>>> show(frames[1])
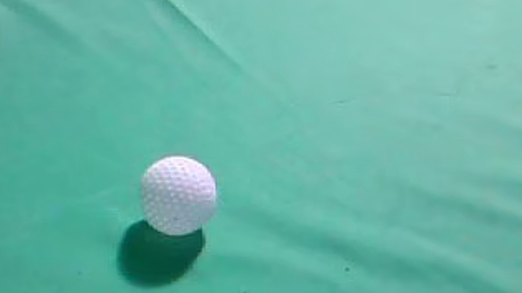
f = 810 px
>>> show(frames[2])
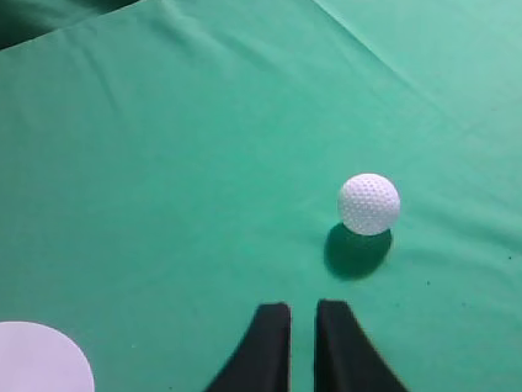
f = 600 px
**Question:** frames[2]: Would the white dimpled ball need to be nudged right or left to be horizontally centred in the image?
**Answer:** left

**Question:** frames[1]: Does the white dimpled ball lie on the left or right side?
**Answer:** left

